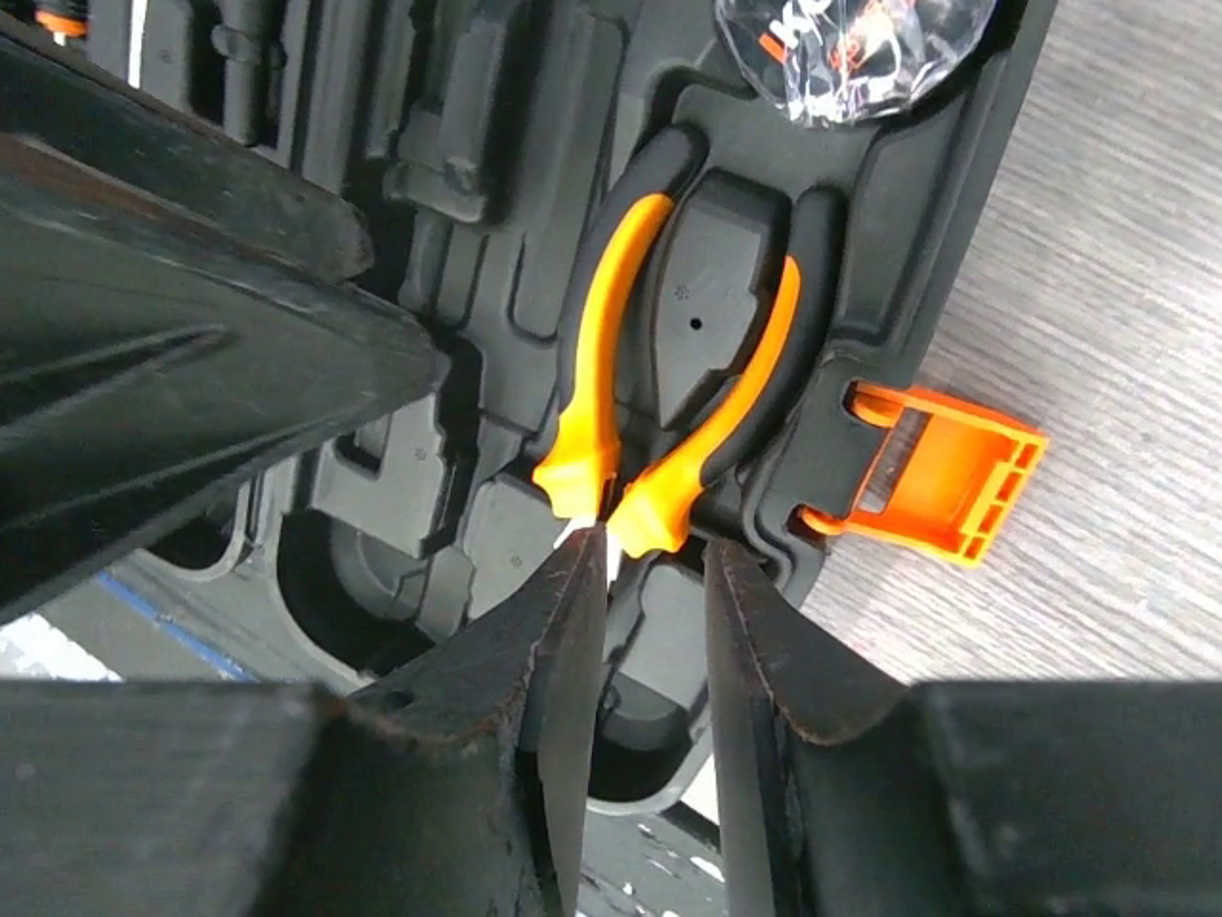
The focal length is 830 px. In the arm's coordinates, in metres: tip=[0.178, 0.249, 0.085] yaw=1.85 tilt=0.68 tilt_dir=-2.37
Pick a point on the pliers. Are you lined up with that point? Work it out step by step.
Pliers: at (650, 520)
Spot straight below the gripper: (725, 482)
Gap right in the image: about -0.015 m
Gap up in the image: about -0.010 m
Image right, in the arm's axes = (cos(yaw), sin(yaw)) = (cos(1.85), sin(1.85)) = (-0.276, 0.961)
Image up, in the arm's axes = (-sin(yaw), cos(yaw)) = (-0.961, -0.276)
Move = gap right * image right + gap up * image up = -0.015 * (-0.276, 0.961) + (-0.010) * (-0.961, -0.276) = (0.014, -0.012) m
New position = tip + move = (0.178, 0.249) + (0.014, -0.012) = (0.192, 0.237) m
Length of the move = sqrt(0.014^2 + (-0.012)^2) = 0.018 m
Lined up (within 0.02 m)? 0.018 < 0.02, so yes
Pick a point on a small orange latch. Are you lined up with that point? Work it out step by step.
Small orange latch: at (976, 453)
Spot straight below the gripper: (725, 482)
Gap right in the image: about 0.053 m
Gap up in the image: about 0.004 m
Image right, in the arm's axes = (cos(yaw), sin(yaw)) = (cos(1.85), sin(1.85)) = (-0.276, 0.961)
Image up, in the arm's axes = (-sin(yaw), cos(yaw)) = (-0.961, -0.276)
Move = gap right * image right + gap up * image up = 0.053 * (-0.276, 0.961) + 0.004 * (-0.961, -0.276) = (-0.018, 0.050) m
New position = tip + move = (0.178, 0.249) + (-0.018, 0.050) = (0.160, 0.299) m
Length of the move = sqrt((-0.018)^2 + 0.050^2) = 0.053 m
Lined up (within 0.02 m)? 0.053 >= 0.02, so no
